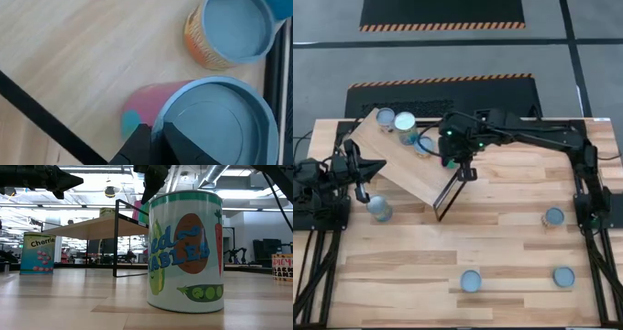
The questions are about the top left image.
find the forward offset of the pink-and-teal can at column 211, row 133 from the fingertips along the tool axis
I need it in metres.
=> 0.009 m.
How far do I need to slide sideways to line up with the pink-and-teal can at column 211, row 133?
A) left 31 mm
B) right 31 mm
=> B
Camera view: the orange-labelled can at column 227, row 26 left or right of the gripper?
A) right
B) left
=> A
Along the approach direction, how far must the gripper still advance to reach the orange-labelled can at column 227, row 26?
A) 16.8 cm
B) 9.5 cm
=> B
